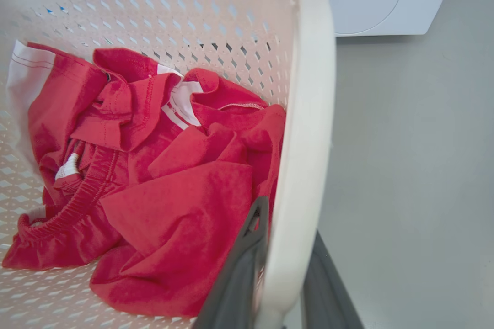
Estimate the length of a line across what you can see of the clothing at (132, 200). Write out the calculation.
True size ≈ 19.3 cm
Edge pixels: (118, 309), (151, 60)
Apparent size = √((151 − 118)² + (309 − 60)²) = 251 px
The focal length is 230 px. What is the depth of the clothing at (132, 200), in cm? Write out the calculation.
Depth = focal length × true size / apparent size = 230 × 19.3 / 251 = 17.7 cm
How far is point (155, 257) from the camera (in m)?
0.150
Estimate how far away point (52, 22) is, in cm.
15.9
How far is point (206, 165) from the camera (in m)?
0.149
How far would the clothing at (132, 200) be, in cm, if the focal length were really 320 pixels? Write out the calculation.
Depth = focal length × true size / apparent size = 320 × 19.3 / 251 = 24.6 cm
